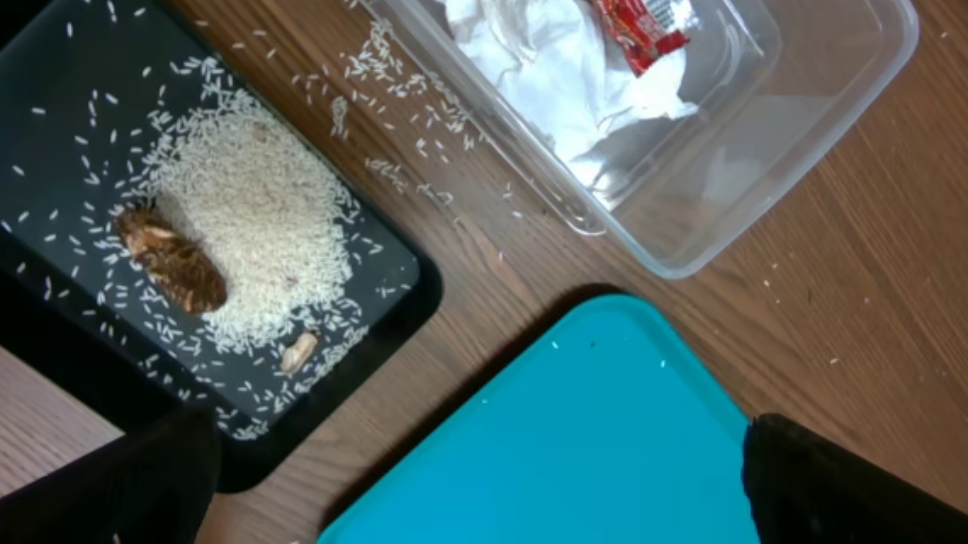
For this image, determine the depth of the black tray located at <24, 67>.
The depth is 28.1 cm.
If I wanted my jaws lined up with the red wrapper located at <642, 2>, how far would I slide sideways?
Should be 8.9 cm to the right.
Compute the x-y correction (tool frame, no approach) needed to point the gripper at the black tray located at <24, 67>.
Move 23.8 cm to the left and 2.9 cm up to align with the black tray located at <24, 67>.
In this wrist-cam shot, should you move up or down to point straight at the red wrapper located at <642, 2>?
Camera frame says up.
How far forward, along the gripper's axis, is the red wrapper located at <642, 2> from the tips of the jaws?
Still 27.2 cm.
